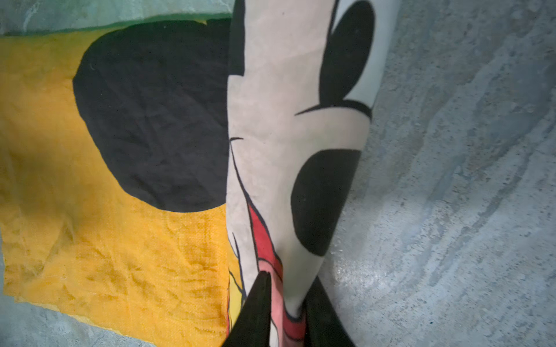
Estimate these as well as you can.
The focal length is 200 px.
The large black round ear near 150,120 has a depth from the camera of 15.8 centimetres.
The in-plane displacement between the gripper axis and the large black round ear near 150,120 amounts to 10.7 centimetres to the left and 5.2 centimetres up.
